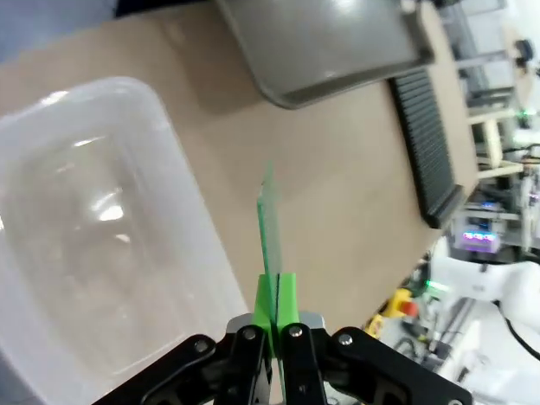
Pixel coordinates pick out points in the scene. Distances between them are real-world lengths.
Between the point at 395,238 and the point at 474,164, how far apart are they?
20.42 inches

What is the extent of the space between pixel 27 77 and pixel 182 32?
7.57 inches

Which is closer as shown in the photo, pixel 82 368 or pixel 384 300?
pixel 82 368

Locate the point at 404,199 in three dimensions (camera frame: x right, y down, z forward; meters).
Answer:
(0.278, -0.007, 0.609)

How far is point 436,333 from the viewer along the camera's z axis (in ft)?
3.330

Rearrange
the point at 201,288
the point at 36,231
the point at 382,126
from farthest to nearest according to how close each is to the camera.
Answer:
the point at 382,126
the point at 201,288
the point at 36,231

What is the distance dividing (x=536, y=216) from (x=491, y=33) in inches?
81.91

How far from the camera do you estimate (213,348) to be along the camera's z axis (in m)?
0.099

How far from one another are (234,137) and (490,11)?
12.156 ft

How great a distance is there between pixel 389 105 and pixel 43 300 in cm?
64.5

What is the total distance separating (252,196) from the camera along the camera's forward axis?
1.324ft

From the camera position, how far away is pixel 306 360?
3.44 inches

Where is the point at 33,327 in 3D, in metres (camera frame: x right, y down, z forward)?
(-0.257, 0.135, 0.251)

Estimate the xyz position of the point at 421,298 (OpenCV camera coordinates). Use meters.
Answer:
(0.479, 0.300, 0.879)

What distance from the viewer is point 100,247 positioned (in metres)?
0.298

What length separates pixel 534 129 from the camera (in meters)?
1.735

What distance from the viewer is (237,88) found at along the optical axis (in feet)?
1.265

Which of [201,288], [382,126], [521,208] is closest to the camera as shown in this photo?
[201,288]

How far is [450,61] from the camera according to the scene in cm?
76.2

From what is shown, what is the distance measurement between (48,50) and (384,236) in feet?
1.985

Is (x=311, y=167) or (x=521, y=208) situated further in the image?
(x=521, y=208)

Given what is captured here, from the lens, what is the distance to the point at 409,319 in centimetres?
86.2

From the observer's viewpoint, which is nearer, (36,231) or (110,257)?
(36,231)
